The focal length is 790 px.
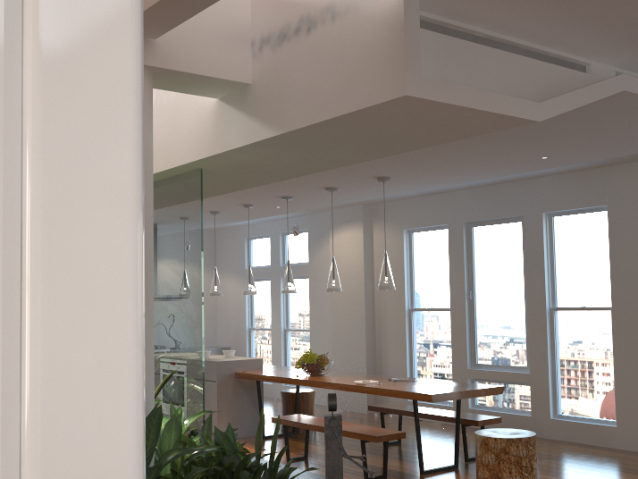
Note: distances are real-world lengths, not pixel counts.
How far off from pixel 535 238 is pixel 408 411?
7.66 ft

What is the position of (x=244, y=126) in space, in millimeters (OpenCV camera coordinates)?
(-393, -594, 4167)

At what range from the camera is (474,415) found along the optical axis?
7277mm

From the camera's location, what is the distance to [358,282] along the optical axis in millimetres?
10402

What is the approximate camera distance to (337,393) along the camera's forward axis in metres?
10.7

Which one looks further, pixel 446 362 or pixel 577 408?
pixel 446 362

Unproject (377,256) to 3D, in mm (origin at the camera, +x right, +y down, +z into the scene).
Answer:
(758, 228, 10322)

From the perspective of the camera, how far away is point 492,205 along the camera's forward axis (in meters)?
8.88

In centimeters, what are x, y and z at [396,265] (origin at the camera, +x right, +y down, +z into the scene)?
(97, 33, 1004)

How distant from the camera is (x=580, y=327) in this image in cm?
805

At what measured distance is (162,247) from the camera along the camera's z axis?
17.0 feet

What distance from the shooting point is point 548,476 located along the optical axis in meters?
6.44

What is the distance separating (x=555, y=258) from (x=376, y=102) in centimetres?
552

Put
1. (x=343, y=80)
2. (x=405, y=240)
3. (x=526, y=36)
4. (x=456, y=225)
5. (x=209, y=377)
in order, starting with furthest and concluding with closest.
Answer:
(x=405, y=240) → (x=456, y=225) → (x=209, y=377) → (x=526, y=36) → (x=343, y=80)

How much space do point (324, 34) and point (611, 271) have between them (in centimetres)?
508

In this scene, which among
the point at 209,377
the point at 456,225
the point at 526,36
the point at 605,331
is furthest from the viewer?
the point at 456,225

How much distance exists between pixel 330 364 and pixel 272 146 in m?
4.12

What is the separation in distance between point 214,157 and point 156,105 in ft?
2.47

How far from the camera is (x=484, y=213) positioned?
8.96 metres

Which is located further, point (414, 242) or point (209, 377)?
point (414, 242)

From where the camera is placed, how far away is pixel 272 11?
3.99 metres

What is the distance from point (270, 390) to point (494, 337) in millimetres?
4387

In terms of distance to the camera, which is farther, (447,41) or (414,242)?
(414,242)
